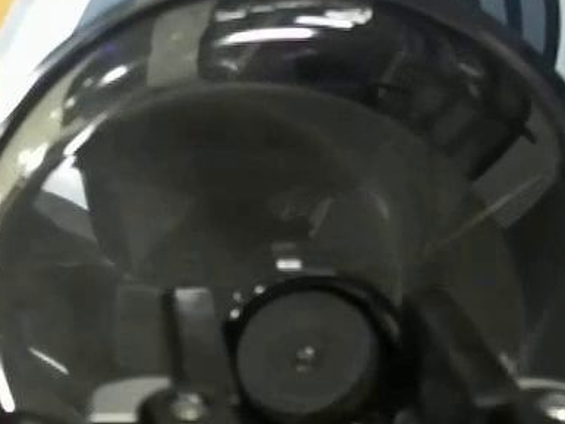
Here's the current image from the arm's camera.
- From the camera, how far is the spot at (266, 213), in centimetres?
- 17.8 centimetres
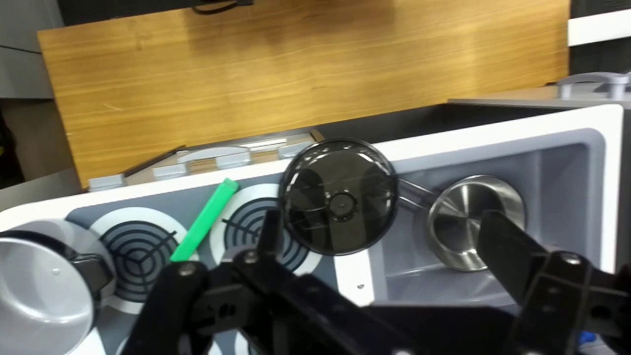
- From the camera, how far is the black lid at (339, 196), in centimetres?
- 34.8 centimetres
